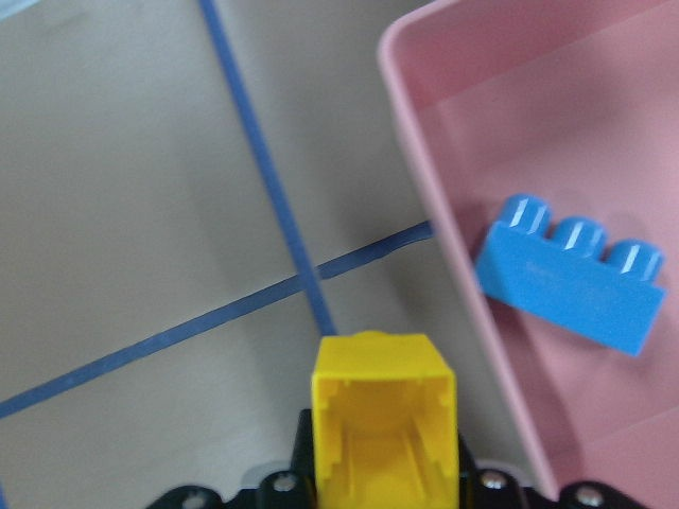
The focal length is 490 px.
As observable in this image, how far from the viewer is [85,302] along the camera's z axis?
0.32 metres

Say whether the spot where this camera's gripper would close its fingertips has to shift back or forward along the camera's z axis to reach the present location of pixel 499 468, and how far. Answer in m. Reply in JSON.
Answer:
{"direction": "back", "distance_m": 0.046}

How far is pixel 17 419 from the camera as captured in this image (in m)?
0.32

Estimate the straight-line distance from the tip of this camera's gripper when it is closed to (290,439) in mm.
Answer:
160

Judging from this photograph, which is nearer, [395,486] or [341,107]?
[395,486]

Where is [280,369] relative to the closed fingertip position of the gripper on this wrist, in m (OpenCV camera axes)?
(-0.051, 0.013, 0.145)

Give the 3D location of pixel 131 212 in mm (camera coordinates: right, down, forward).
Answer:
(-136, -28, 316)

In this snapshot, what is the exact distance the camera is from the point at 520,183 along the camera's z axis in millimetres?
292

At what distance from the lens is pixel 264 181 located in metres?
0.31

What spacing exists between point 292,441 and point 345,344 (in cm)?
16.4

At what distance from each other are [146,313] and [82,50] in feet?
0.58

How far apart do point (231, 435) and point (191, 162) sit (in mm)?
173

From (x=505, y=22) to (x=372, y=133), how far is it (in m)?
0.10

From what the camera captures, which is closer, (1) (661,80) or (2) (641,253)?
(2) (641,253)

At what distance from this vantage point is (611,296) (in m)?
0.26

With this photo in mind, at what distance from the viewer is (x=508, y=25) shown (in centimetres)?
23.7

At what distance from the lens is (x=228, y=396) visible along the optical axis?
1.008 feet

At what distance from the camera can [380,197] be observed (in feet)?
0.99

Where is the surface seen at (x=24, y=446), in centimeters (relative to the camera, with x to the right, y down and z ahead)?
(-20.6, 12.4, 31.8)

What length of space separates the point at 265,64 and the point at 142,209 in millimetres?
121

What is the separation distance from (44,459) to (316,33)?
0.32 meters

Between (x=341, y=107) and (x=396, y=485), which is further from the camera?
(x=341, y=107)

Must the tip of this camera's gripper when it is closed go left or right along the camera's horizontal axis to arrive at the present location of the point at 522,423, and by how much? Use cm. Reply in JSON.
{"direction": "right", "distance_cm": 5.9}

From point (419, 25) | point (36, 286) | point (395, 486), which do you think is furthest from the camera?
point (36, 286)

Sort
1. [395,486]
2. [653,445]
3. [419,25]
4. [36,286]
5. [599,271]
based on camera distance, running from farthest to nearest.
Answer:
[36,286] → [653,445] → [599,271] → [419,25] → [395,486]

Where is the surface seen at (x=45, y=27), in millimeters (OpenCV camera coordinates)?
(-197, -152, 324)

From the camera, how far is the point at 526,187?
29.2 cm
